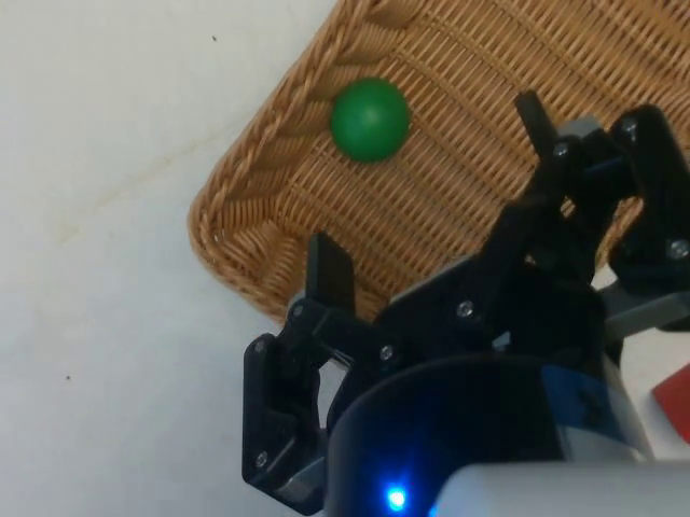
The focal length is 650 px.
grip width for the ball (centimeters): 5
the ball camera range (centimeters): 36
